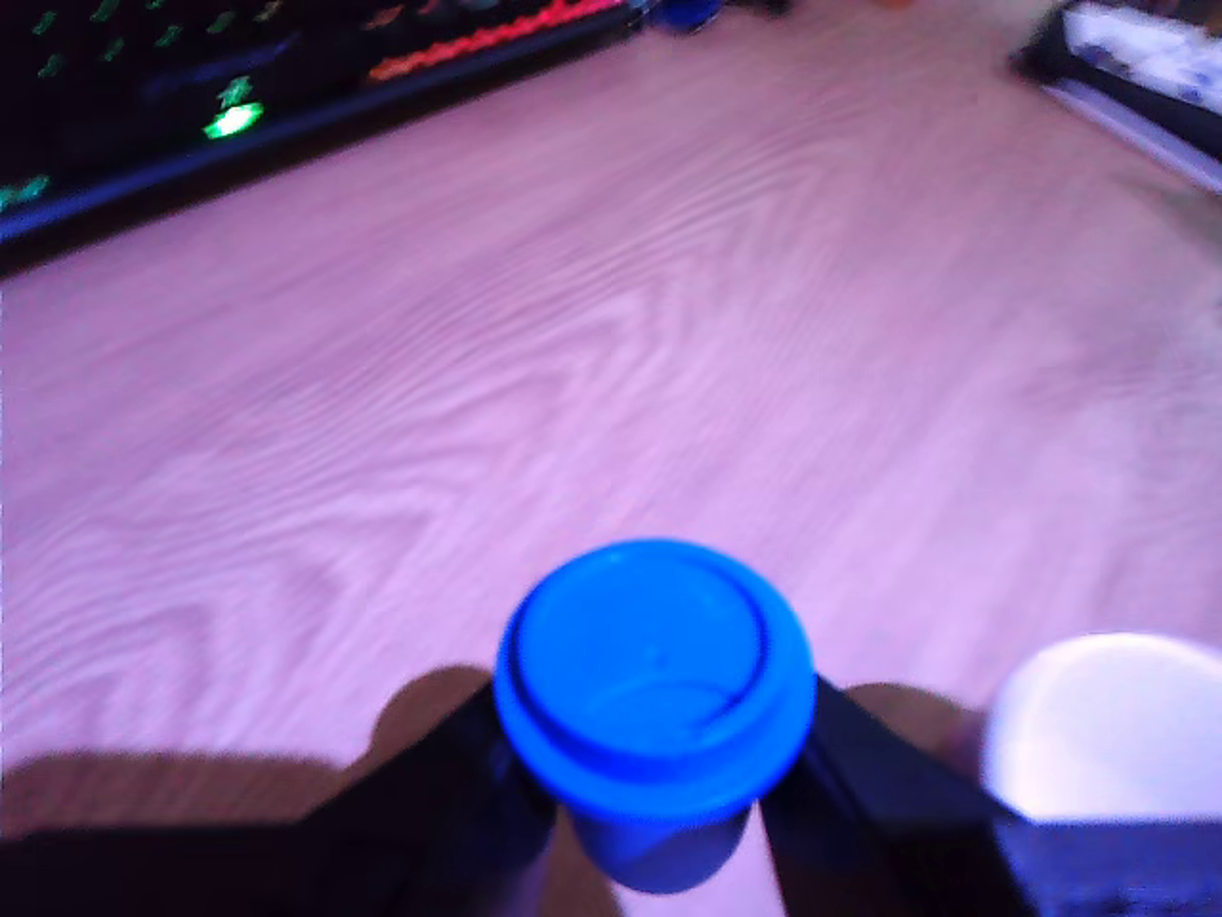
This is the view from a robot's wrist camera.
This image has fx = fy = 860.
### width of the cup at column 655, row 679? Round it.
~0.03 m

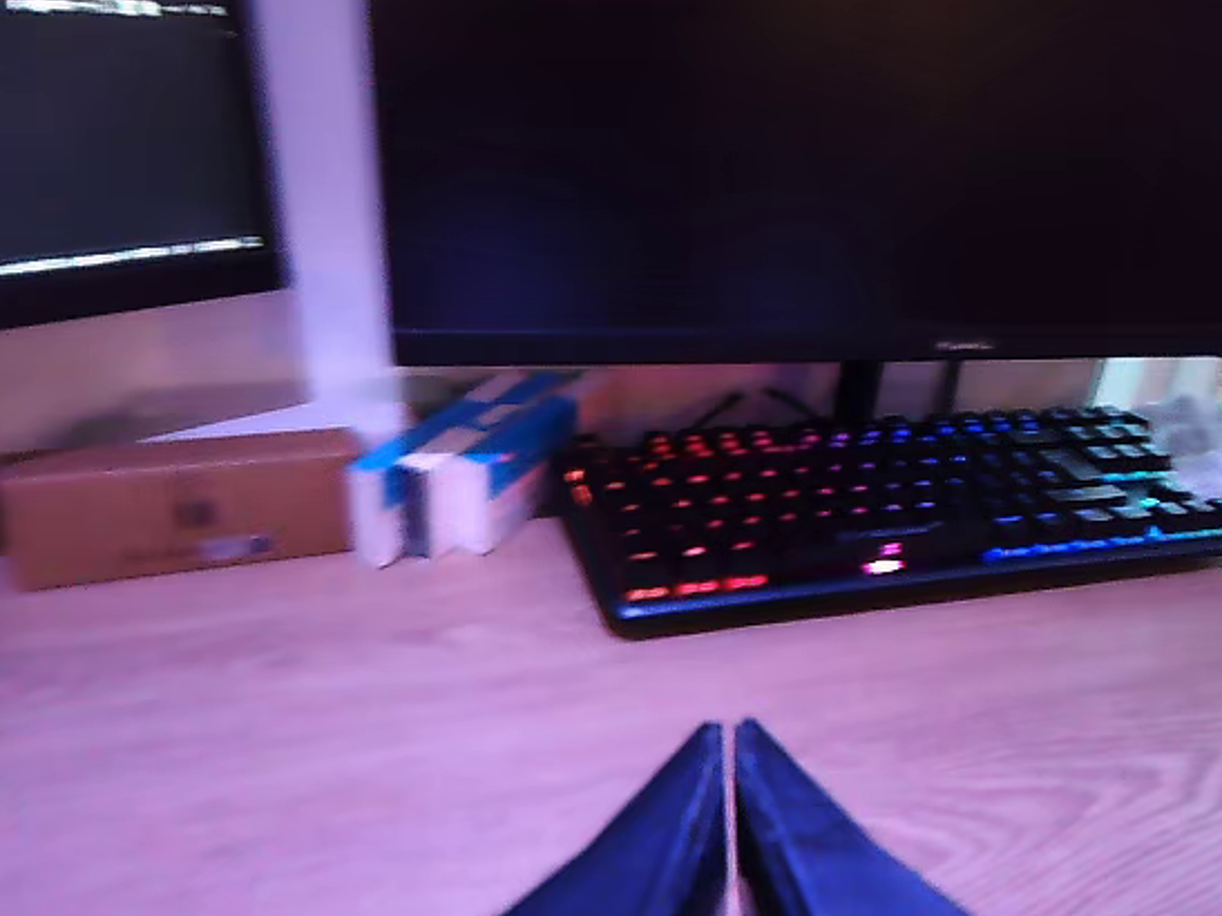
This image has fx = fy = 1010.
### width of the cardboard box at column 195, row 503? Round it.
~0.06 m

